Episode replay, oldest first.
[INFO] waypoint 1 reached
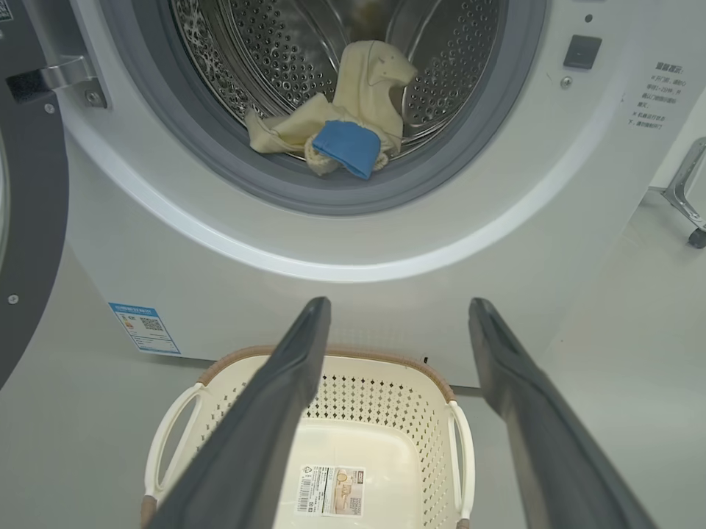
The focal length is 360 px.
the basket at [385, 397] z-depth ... 46.7 centimeters
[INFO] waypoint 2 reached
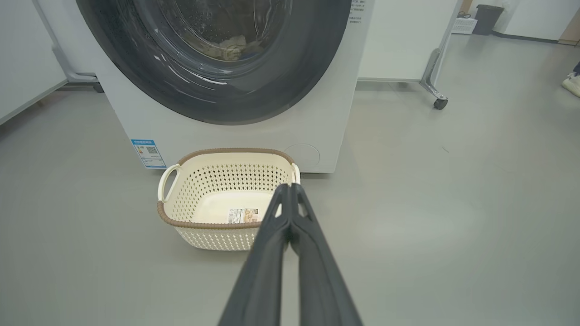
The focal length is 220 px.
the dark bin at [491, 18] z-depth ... 250.2 centimeters
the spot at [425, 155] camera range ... 79.3 centimeters
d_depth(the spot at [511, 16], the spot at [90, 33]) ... 201.8 centimeters
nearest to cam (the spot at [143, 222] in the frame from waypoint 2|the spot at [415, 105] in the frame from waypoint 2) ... the spot at [143, 222] in the frame from waypoint 2
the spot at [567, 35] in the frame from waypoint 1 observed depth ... 22.8 centimeters
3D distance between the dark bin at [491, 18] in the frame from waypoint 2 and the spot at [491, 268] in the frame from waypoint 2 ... 342.0 centimeters
